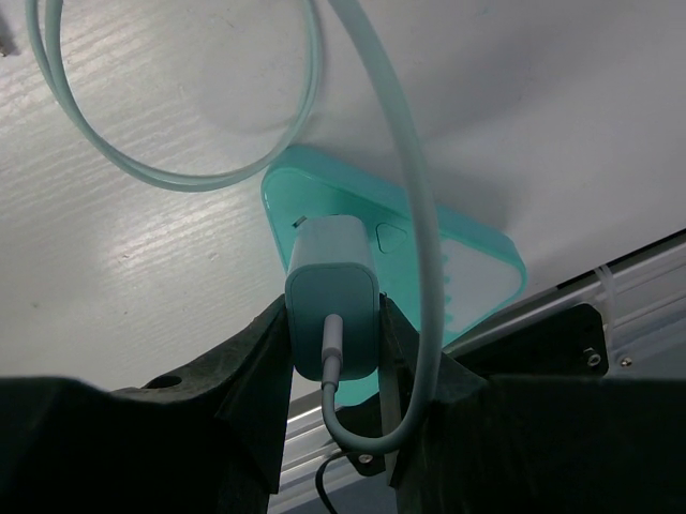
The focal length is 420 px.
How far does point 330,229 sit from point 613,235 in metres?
0.207

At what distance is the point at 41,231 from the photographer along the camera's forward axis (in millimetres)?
207

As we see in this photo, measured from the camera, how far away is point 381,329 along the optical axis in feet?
0.419

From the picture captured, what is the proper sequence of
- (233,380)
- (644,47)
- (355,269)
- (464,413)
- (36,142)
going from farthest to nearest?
(644,47)
(36,142)
(355,269)
(233,380)
(464,413)

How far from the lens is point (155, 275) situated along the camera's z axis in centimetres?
22.7

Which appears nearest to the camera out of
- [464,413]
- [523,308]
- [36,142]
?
[464,413]

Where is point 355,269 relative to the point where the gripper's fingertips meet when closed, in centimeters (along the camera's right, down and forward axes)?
(0.6, -1.4, -2.6)

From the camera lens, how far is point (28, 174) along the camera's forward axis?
0.194 meters

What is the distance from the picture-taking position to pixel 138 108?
188 mm

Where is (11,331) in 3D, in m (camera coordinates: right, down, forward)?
(-0.188, 0.042, 0.230)

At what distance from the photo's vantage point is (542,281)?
0.270 m

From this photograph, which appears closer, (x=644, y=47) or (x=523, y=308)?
(x=644, y=47)

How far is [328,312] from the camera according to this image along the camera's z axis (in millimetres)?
126

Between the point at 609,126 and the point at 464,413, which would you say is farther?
the point at 609,126

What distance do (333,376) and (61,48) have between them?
0.178 meters

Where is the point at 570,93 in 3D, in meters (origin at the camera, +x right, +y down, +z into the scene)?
(0.114, -0.084, 0.216)

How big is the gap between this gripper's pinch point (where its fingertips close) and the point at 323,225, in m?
0.030

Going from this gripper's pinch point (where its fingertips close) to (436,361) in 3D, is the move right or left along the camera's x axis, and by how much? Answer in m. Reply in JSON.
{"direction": "right", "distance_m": 0.023}

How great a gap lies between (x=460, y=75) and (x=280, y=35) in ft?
0.286

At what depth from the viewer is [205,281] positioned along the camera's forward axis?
233 millimetres

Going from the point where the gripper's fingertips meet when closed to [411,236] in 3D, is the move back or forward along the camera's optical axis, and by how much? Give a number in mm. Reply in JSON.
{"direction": "forward", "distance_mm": 43}

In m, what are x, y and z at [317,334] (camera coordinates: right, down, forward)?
(-0.010, 0.024, 0.128)

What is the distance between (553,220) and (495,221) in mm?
37

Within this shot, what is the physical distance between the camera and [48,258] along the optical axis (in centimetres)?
21.4

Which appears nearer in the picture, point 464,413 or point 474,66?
point 464,413

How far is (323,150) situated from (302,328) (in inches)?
4.40

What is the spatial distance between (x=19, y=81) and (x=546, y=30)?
238mm
